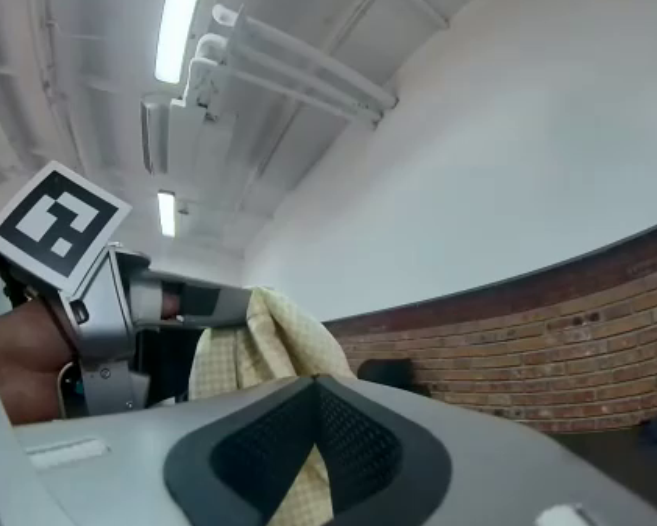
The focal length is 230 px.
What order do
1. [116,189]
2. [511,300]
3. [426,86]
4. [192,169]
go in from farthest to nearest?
[116,189], [192,169], [426,86], [511,300]

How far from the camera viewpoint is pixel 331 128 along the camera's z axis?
2.060 metres

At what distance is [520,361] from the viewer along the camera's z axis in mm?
831

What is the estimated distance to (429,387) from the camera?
118.7cm

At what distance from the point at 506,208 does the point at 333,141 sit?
5.907 feet

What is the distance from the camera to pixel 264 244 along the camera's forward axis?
3.577 metres

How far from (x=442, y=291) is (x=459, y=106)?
102.0cm

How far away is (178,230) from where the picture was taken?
3.785 metres

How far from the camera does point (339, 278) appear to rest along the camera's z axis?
186.8cm

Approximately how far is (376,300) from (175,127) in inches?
77.01

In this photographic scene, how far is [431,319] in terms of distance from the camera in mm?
1264

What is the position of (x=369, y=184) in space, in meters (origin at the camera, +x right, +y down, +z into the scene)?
(0.301, -0.575, 1.679)

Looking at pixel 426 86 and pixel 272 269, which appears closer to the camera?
pixel 426 86

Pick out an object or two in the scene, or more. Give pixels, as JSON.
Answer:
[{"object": "garment", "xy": [291, 523]}]

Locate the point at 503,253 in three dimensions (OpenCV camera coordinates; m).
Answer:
(0.751, -0.040, 0.886)

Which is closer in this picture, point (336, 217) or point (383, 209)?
point (383, 209)

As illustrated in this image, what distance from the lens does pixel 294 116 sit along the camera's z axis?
191.0 centimetres

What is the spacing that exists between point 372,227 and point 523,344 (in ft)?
3.687
